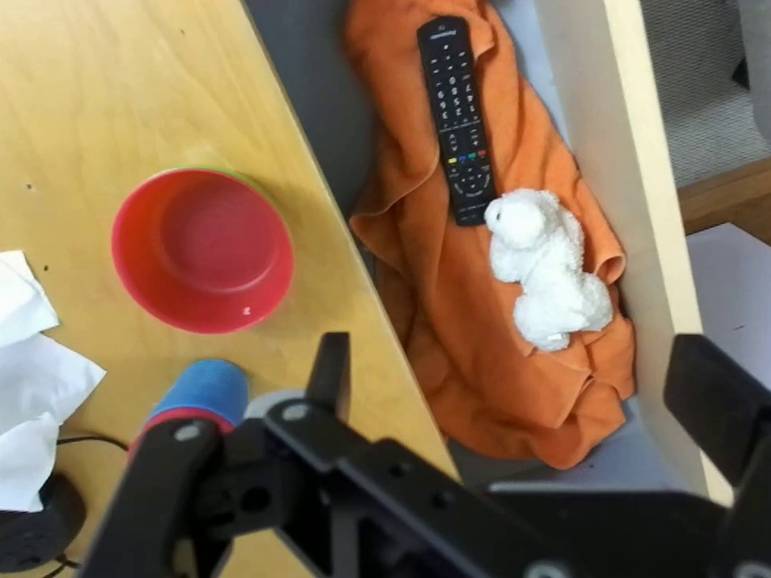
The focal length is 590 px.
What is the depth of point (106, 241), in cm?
43.7
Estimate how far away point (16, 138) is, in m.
0.403
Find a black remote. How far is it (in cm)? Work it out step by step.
Location: (457, 121)
Edge pixels: (434, 125), (483, 117)
Apparent size = √((483 − 434)² + (125 − 117)²) = 50 px
Physical size ≈ 5.1 cm
Depth = focal length × physical size / apparent size = 590 × 5.1 / 50 = 60.2 cm
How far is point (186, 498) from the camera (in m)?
0.091
